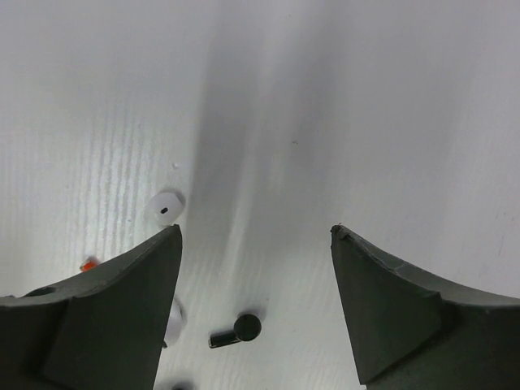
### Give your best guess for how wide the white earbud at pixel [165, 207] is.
About 16 millimetres.

